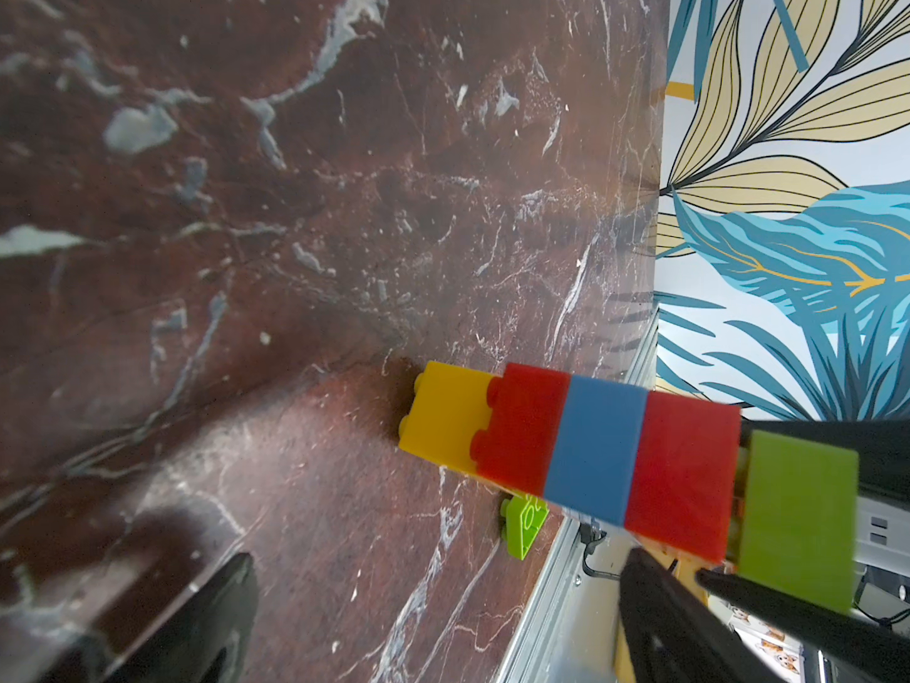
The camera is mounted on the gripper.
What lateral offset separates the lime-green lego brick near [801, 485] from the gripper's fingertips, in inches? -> right by 3.1
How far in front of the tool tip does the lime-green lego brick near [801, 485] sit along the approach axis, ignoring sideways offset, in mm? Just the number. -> 6
